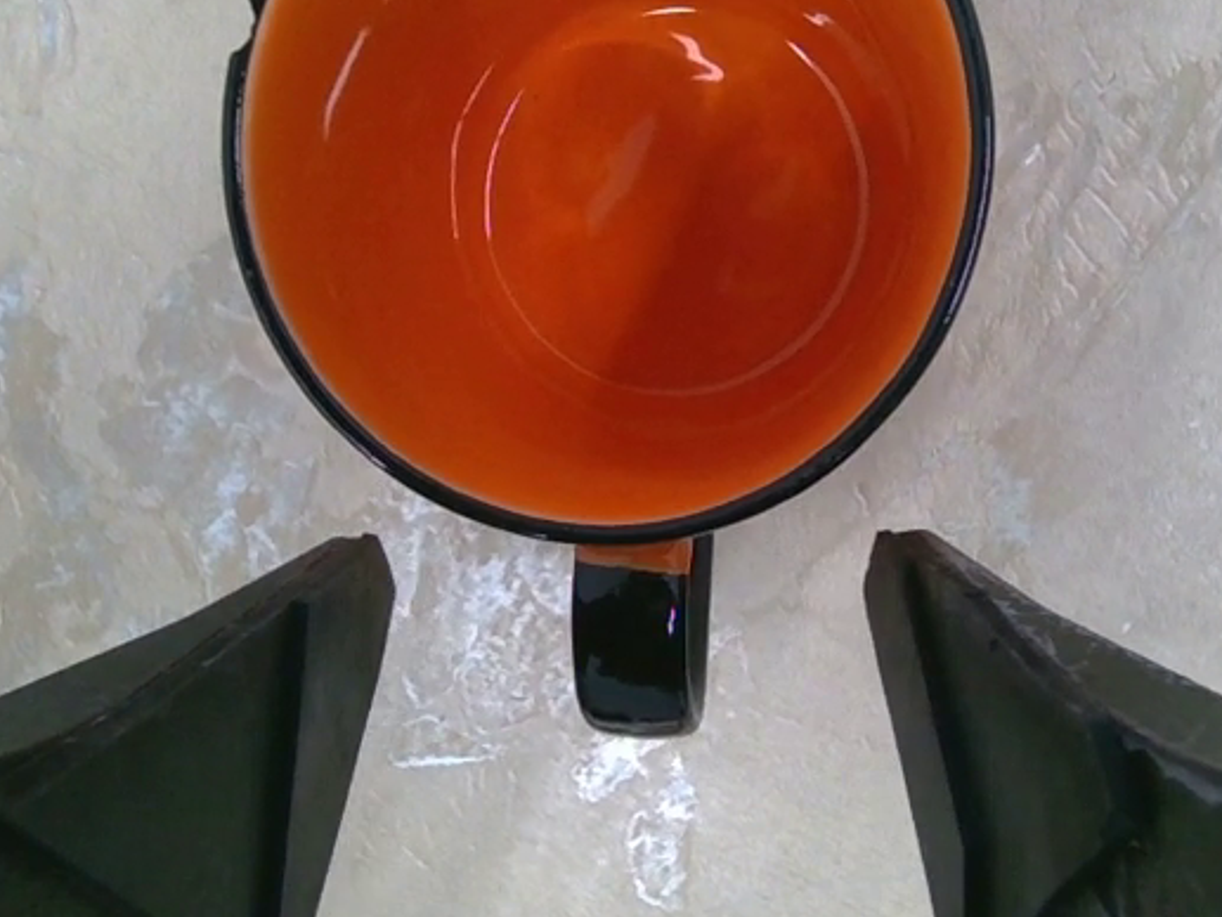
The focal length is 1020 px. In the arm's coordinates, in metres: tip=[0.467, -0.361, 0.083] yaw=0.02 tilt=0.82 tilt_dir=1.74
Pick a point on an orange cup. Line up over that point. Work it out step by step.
Orange cup: at (611, 90)
Where the gripper would land: (633, 555)
Offset right in the picture: about -0.012 m
Offset up in the picture: about 0.077 m
Picture right, in the arm's axes = (cos(yaw), sin(yaw)) = (cos(0.02), sin(0.02)) = (1.000, 0.020)
Picture up, in the arm's axes = (-sin(yaw), cos(yaw)) = (-0.020, 1.000)
Move = offset right * picture right + offset up * picture up = -0.012 * (1.000, 0.020) + 0.077 * (-0.020, 1.000) = (-0.014, 0.077) m
Target = tip + move = (0.467, -0.361) + (-0.014, 0.077) = (0.453, -0.284) m
Length of the move = sqrt((-0.014)^2 + 0.077^2) = 0.078 m
Lined up before moving (within 0.02 m)? 0.078 >= 0.02, so no
